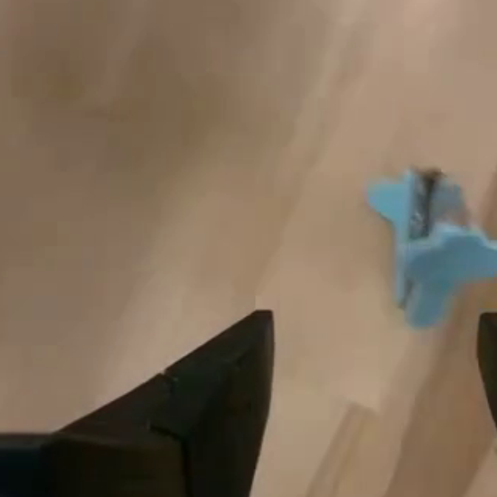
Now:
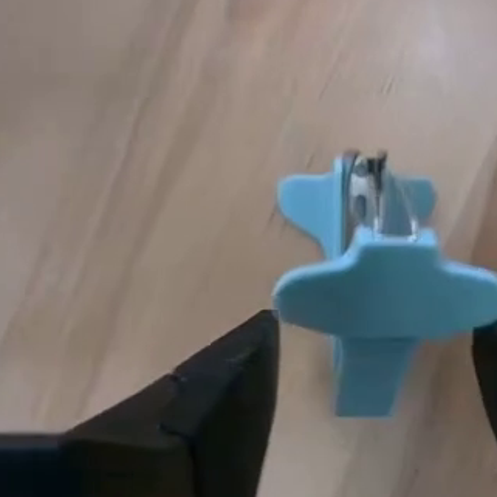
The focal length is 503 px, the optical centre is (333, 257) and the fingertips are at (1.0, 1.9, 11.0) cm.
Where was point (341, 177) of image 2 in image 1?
[409, 184]
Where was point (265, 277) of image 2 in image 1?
[358, 245]
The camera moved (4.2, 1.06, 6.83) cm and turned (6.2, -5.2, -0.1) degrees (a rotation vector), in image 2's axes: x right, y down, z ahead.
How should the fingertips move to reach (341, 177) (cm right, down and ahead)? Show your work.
In image 1: (409, 184)
Lens distortion: small
Without the rotation = (409, 184) rotated by (-6.2, 5.2, 0.1) degrees = (456, 238)
Disparity in x = 456 - 341 = 115 px
Pixels from centre = 456 - 333 = 123 px
Depth = (focal length · move right - pixels from centre · move ahead) / disparity = (503 · 4.2 - 123 · 6.83) / 115 = (2112.6 - 840.09) / 115 = 1272.51 / 115 = 11.1 cm
Right of the camera = (x - centre x) · depth / focal length = (341 - 333) · 11.1 / 503 = 0.2 cm
Down from the camera = (y - centre y) · depth / focal length = (177 - 257) · 11.1 / 503 = -1.8 cm
Offset = (right, down, depth) - fingertips = (0.2, -1.8, 11.1) - (1.0, 1.9, 11.0) = (-0.8, -3.7, 0.1) cm
Would the fingertips close on that exact spot? no
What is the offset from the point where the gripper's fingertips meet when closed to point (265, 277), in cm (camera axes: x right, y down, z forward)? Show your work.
In image 1: (358, 245)
Lens distortion: small
Without the rotation = (358, 245) rotated by (-6.2, 5.2, 0.1) degrees = (404, 300)
Disparity in x = 404 - 265 = 139 px
Pixels from centre = 404 - 333 = 71 px
Depth = (focal length · move right - pixels from centre · move ahead) / disparity = (503 · 4.2 - 71 · 6.83) / 139 = (2112.6 - 484.93) / 139 = 1627.67 / 139 = 11.7 cm
Right of the camera = (x - centre x) · depth / focal length = (265 - 333) · 11.7 / 503 = -1.6 cm
Down from the camera = (y - centre y) · depth / focal length = (277 - 257) · 11.7 / 503 = 0.5 cm
Offset = (right, down, depth) - fingertips = (-1.6, 0.5, 11.7) - (1.0, 1.9, 11.0) = (-2.6, -1.4, 0.7) cm
Would the fingertips close on that exact spot? maybe
